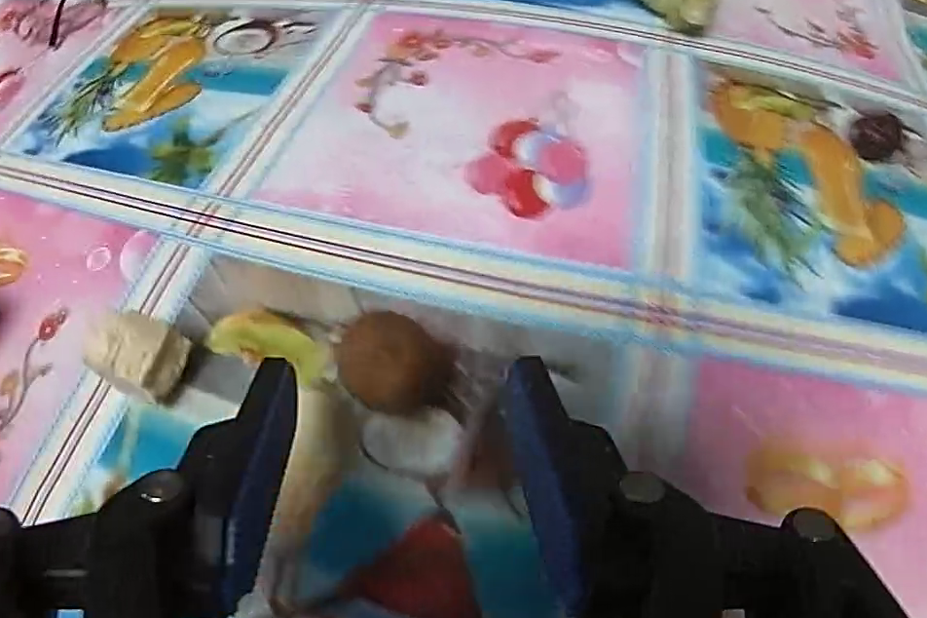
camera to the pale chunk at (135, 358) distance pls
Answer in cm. about 13.8 cm
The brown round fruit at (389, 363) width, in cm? about 2.4 cm
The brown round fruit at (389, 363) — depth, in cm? about 13.0 cm
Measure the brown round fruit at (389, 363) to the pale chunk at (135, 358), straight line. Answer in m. about 0.064 m
